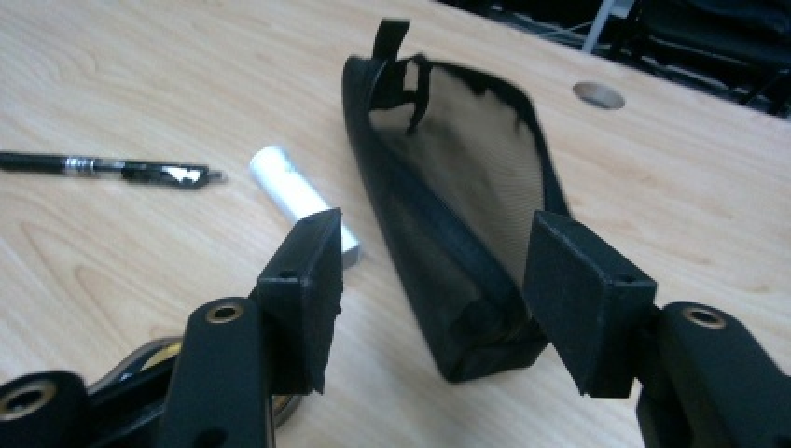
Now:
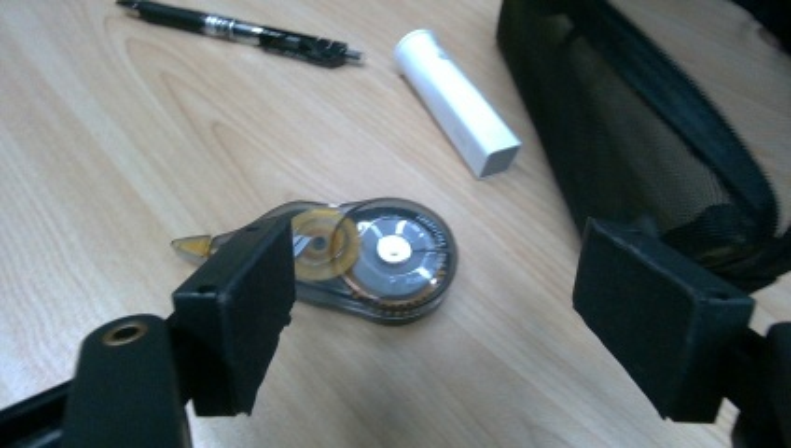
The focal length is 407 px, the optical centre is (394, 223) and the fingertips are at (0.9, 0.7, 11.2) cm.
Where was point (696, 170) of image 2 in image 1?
[459, 275]
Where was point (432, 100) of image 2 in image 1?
[285, 211]
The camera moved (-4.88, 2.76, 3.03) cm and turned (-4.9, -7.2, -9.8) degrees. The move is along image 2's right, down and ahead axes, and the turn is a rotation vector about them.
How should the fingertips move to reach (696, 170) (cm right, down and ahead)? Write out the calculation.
Same point in image 1: (459, 275)
Lens distortion: small
With the camera's turn undone = (459, 275) rotated by (4.9, 7.2, 9.8) degrees = (505, 256)
Disparity in x = 505 - 696 = -191 px
Pixels from centre = 505 - 394 = 111 px
Depth = (focal length * move right - pixels from centre * move ahead) / disparity = (407 * (-4.88) - 111 * 3.03) / (-191) = (-1986.16 - 336.33) / (-191) = -2322.49 / (-191) = 12.2 cm
Right of the camera = (x - centre x) * depth / focal length = (696 - 394) * 12.2 / 407 = 9.1 cm
Down from the camera = (y - centre y) * depth / focal length = (170 - 223) * 12.2 / 407 = -1.6 cm
From the fingertips = (right, down, depth) - fingertips = (9.1, -1.6, 12.2) - (0.9, 0.7, 11.2) = (8.2, -2.3, 1.0) cm
If I closed now, would that point be between the fingertips? no
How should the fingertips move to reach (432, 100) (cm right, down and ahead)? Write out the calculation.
Same point in image 1: (285, 211)
Lens distortion: small
With the camera's turn undone = (285, 211) rotated by (4.9, 7.2, 9.8) degrees = (344, 163)
Disparity in x = 344 - 432 = -88 px
Pixels from centre = 344 - 394 = -50 px
Depth = (focal length * move right - pixels from centre * move ahead) / disparity = (407 * (-4.88) - (-50) * 3.03) / (-88) = (-1986.16 - (-151.5)) / (-88) = -1834.66 / (-88) = 20.8 cm
Right of the camera = (x - centre x) * depth / focal length = (432 - 394) * 20.8 / 407 = 1.9 cm
Down from the camera = (y - centre y) * depth / focal length = (100 - 223) * 20.8 / 407 = -6.3 cm
From the fingertips = (right, down, depth) - fingertips = (1.9, -6.3, 20.8) - (0.9, 0.7, 11.2) = (1.0, -7.0, 9.6) cm
If I closed now, would that point be between the fingertips? no
